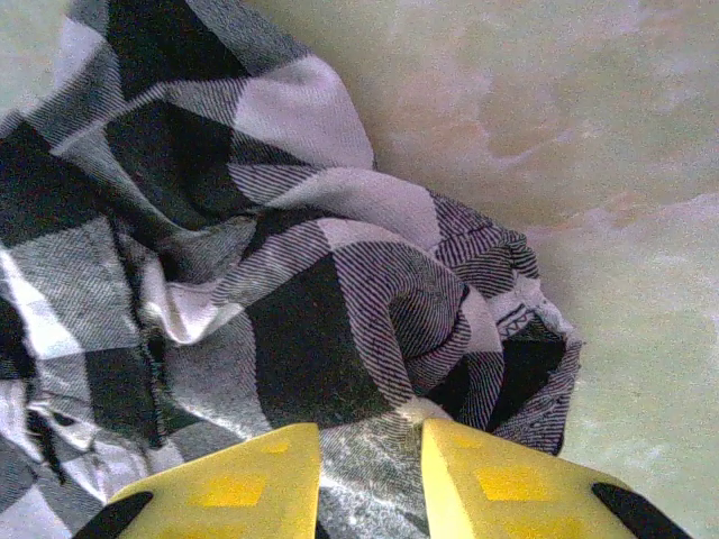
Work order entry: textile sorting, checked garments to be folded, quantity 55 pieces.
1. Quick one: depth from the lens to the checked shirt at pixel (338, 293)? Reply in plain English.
About 10.0 centimetres.
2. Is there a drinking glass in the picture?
No, there is not.
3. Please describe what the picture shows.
A crumpled black, white and grey checked cloth lies on a pale, marbled surface, with two yellow gripper fingers reaching over it from the bottom edge.
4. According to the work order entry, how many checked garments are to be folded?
55 pieces
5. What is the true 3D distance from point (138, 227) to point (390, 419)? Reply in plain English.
roughly 9.0 centimetres
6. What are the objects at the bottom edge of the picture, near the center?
Two yellow gripper fingers
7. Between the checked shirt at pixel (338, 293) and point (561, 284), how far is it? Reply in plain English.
They're about 7.5 centimetres apart.
